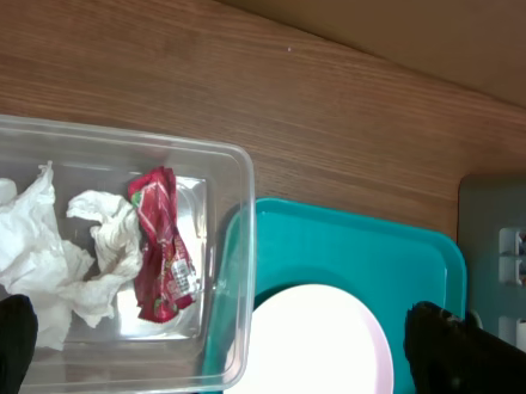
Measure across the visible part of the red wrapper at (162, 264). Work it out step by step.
True span ≈ 13.1 cm
Endpoints: (149, 172), (170, 319)
Span in the image = √((170 - 149)² + (319 - 172)²) = 148 px
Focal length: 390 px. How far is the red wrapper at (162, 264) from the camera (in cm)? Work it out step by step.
Depth = focal length × true span / span in the image = 390 × 13.1 / 148 = 34.5 cm
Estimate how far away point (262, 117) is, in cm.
44.2
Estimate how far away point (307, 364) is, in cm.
40.5
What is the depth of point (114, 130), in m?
0.297
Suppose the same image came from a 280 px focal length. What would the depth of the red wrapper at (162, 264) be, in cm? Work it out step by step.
Depth = focal length × true span / span in the image = 280 × 13.1 / 148 = 24.8 cm
